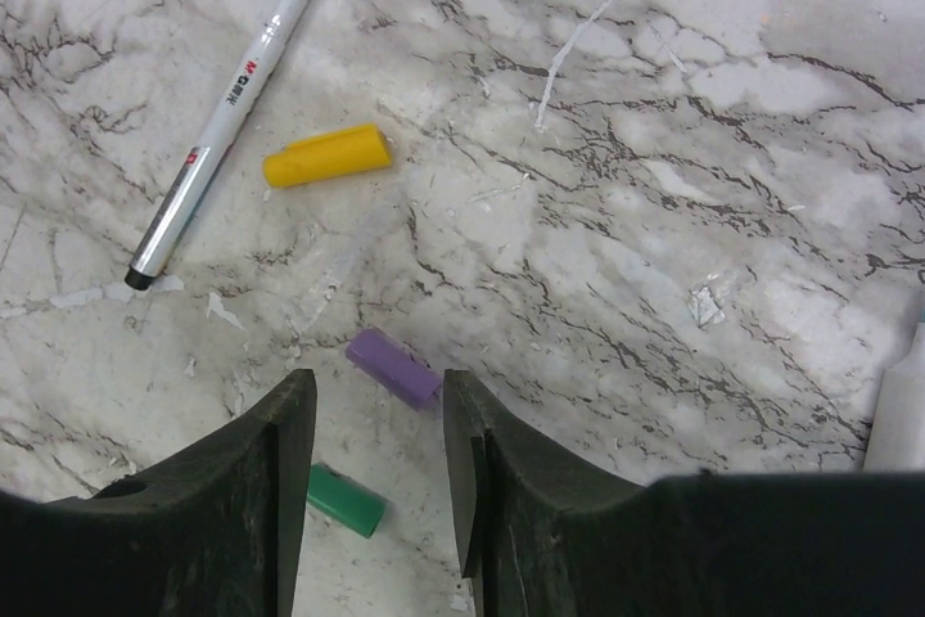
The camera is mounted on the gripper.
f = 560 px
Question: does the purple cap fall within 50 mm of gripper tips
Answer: yes

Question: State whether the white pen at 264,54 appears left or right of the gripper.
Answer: Left, as far as I can tell.

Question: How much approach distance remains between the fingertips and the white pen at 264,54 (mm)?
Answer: Roughly 98 mm ahead of the tips.

